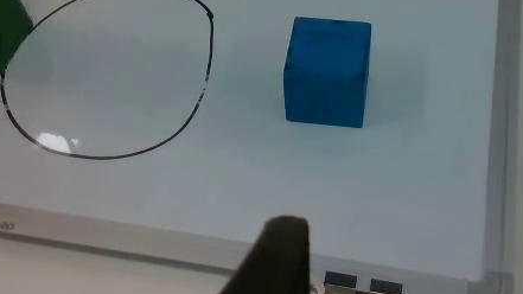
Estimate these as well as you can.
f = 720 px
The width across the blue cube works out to 5.0 cm.
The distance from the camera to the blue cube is 44.4 cm.
